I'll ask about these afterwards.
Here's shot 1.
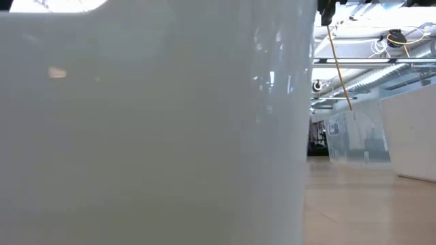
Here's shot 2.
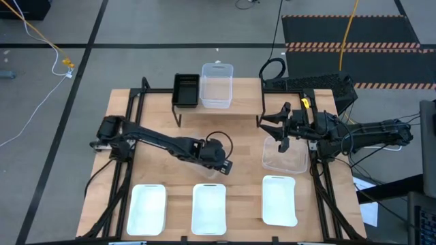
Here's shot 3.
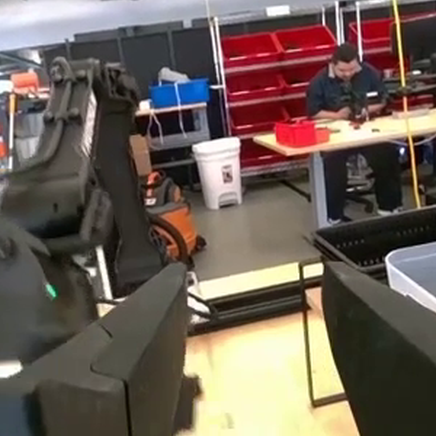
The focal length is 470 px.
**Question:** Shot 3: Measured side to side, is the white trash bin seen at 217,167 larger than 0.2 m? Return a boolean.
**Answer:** true

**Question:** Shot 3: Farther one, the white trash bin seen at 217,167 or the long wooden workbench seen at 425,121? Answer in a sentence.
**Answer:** Of the pair the white trash bin seen at 217,167 and the long wooden workbench seen at 425,121, the one farther out is the white trash bin.

